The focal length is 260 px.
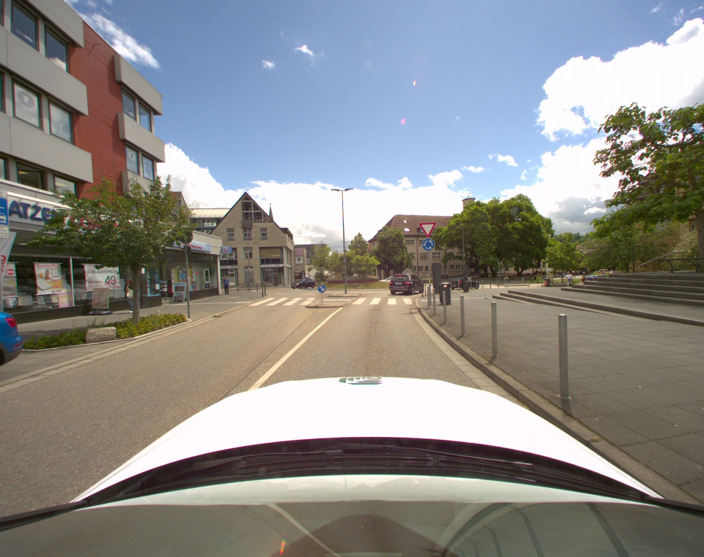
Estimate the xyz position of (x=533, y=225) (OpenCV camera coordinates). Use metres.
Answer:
(32.39, -9.41, 48.41)

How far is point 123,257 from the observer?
8.44m

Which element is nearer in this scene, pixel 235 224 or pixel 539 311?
pixel 539 311

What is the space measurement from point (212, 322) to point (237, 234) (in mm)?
40832

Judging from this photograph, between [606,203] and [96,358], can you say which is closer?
[96,358]

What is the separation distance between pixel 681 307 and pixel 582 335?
4.38 m

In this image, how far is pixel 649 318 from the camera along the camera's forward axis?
6674 millimetres

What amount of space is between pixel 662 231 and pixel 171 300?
125ft

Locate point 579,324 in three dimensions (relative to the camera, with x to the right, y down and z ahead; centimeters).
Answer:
(538, 113, 637)

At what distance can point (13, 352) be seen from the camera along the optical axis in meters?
4.43

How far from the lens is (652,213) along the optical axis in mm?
9497

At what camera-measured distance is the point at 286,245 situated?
4770cm

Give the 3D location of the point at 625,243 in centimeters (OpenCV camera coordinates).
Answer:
(2616, -318, 2566)

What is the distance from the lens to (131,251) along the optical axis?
8309 mm

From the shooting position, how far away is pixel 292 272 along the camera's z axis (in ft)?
188

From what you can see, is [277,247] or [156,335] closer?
[156,335]

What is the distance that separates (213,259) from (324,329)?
19.2m

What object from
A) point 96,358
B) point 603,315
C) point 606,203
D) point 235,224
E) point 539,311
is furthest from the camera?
point 235,224

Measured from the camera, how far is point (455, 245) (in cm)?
6007

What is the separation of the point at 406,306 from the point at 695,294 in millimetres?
9360

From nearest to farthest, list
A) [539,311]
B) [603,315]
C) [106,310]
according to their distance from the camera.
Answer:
[603,315]
[539,311]
[106,310]

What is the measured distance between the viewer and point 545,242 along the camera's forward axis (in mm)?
49553

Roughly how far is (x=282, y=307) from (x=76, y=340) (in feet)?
25.1
